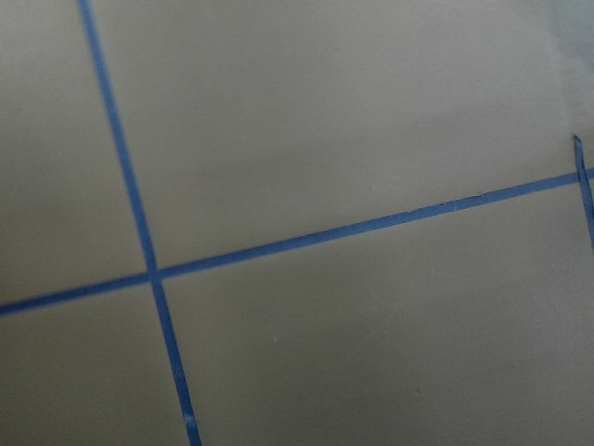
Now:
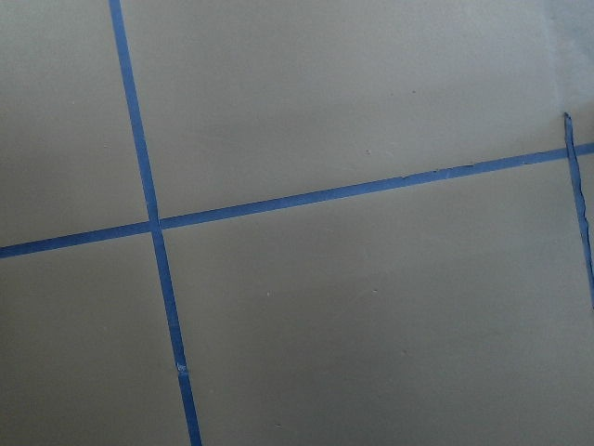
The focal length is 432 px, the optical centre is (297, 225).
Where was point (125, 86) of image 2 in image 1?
[114, 133]
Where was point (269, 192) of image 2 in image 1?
[270, 235]
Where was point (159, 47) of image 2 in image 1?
[146, 90]
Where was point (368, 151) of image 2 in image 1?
[370, 187]
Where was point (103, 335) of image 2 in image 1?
[107, 392]
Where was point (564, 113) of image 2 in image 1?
[574, 135]
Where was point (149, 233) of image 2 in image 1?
[149, 284]
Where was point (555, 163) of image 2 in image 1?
[566, 189]
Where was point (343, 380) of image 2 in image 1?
[357, 423]
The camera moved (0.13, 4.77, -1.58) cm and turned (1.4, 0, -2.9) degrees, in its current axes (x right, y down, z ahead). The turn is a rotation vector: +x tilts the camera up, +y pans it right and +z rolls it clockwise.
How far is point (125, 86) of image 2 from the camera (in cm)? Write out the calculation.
In image 1: (114, 133)
Lens distortion: small
With the camera's turn undone = (114, 133) rotated by (-1.4, 0, 2.9) degrees = (120, 135)
Shift in y = 135 - 86 = 49 px
Pixels from centre = 135 - 225 = -90 px
Depth = (focal length × move down - pixels from centre × move ahead) / shift = (432 × 4.77 - (-90) × (-1.58)) / 49 = (2060.64 - 142.2) / 49 = 1918.44 / 49 = 39.2 cm
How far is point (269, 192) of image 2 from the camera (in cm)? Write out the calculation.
In image 1: (270, 235)
Lens distortion: small
With the camera's turn undone = (270, 235) rotated by (-1.4, 0, 2.9) degrees = (269, 244)
Shift in y = 244 - 192 = 52 px
Pixels from centre = 244 - 225 = 19 px
Depth = (focal length × move down - pixels from centre × move ahead) / shift = (432 × 4.77 - 19 × (-1.58)) / 52 = (2060.64 - (-30.02)) / 52 = 2090.66 / 52 = 40.2 cm
